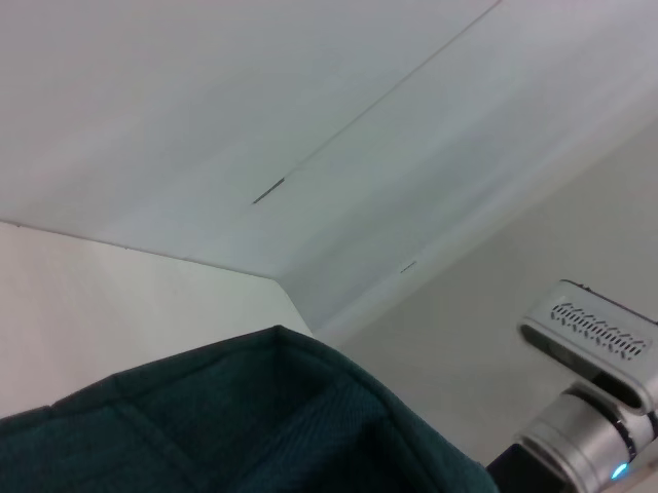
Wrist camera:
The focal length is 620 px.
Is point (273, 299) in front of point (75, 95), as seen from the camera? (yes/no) No
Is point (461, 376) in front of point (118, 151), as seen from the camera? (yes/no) No
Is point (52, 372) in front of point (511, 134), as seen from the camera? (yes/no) Yes
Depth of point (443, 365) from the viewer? I'd estimate 153.0 centimetres.
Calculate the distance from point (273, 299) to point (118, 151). It comes to 43.9 centimetres.
